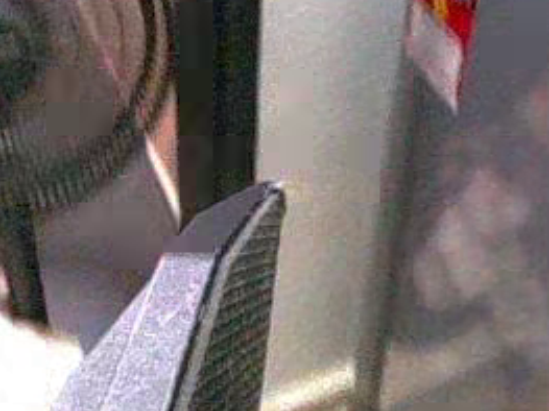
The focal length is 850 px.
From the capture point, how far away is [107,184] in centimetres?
85.9

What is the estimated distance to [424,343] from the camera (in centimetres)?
61.6

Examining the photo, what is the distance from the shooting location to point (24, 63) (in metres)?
0.803

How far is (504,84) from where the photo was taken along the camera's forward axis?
1.450 ft

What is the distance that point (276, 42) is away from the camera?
2.311 feet

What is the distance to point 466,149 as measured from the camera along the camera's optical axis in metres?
0.495

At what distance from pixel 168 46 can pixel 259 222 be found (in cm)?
70.0

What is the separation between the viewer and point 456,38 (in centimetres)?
47.6

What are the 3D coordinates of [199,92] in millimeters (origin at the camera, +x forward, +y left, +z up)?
(722, 62, 95)

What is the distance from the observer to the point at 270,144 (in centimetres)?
75.1

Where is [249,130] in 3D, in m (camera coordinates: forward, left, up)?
(0.732, 0.020, 0.065)

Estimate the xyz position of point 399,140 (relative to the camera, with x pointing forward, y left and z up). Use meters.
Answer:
(0.585, -0.087, 0.045)

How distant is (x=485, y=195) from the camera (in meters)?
0.487
